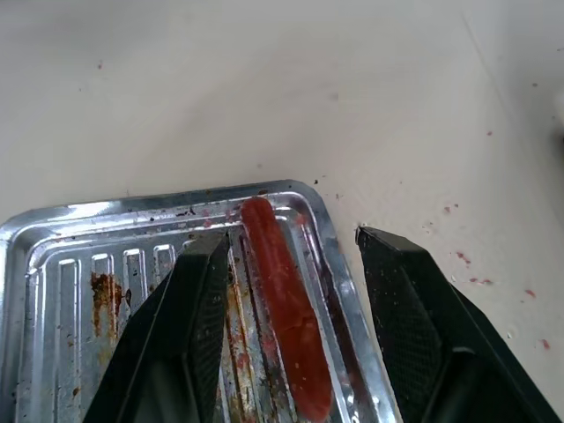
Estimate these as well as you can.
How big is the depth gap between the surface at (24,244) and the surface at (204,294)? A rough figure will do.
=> Around 7 cm.
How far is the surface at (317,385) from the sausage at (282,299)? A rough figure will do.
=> Around 3 cm.
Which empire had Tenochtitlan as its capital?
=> The Aztec Empire
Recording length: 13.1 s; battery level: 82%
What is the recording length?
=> The recording length is 13.1 s.
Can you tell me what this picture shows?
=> Two black gripper fingers are positioned around a long red sausage-like item lying in a stained, ridged metal tray on a pale, speckled surface.
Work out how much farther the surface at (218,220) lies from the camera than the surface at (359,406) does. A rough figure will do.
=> Around 3 cm.
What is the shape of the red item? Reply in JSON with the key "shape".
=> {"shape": "long and narrow"}
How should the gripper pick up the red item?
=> Gently, without squeezing hard
